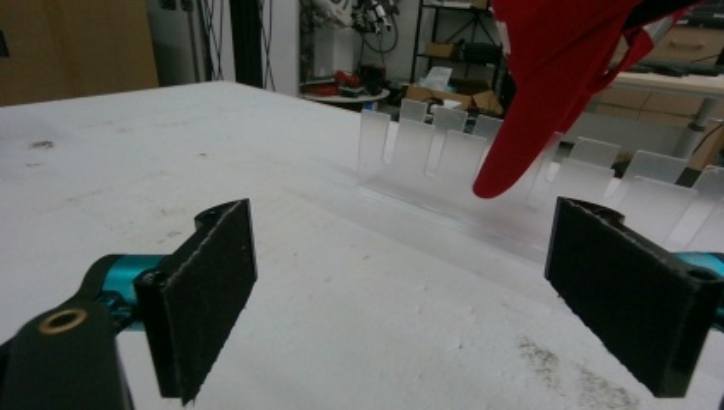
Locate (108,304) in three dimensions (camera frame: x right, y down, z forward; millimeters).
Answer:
(-44, 17, 63)

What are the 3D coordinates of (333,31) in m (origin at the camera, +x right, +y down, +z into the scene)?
(-0.235, -1.456, 3.119)

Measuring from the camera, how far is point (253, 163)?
1.174 feet

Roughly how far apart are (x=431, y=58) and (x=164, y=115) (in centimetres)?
323.8

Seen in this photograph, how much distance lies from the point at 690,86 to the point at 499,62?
1.832 m

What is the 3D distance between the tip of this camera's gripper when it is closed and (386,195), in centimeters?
20.3

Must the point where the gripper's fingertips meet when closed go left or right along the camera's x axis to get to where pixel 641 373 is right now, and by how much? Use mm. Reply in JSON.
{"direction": "right", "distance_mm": 46}

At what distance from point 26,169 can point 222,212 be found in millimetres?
340

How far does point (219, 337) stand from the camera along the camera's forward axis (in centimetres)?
8.0

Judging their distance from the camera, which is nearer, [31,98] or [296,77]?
[31,98]

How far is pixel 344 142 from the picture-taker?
16.87 inches

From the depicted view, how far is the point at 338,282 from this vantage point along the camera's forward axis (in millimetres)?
213

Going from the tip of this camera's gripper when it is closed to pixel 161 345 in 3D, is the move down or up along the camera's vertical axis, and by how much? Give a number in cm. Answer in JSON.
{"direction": "down", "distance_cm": 1.8}

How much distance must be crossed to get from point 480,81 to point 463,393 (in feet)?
9.891

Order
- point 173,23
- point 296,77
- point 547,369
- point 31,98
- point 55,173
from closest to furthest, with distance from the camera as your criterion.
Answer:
point 547,369
point 55,173
point 31,98
point 173,23
point 296,77

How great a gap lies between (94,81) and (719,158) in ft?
8.193

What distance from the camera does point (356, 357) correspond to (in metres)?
0.169

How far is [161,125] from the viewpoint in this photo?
1.456ft

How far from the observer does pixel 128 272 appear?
7.1 centimetres

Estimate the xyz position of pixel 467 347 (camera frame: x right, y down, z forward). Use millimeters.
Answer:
(51, 69, 178)

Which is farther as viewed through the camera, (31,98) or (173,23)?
(173,23)

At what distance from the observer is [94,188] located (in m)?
0.293

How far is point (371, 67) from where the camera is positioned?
3479mm

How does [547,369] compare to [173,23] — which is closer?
[547,369]

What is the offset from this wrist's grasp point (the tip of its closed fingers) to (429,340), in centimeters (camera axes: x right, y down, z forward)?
(2.4, 6.0, 6.8)

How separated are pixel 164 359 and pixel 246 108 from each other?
1.681 feet

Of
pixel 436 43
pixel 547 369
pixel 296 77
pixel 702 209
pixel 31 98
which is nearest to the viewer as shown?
pixel 547 369
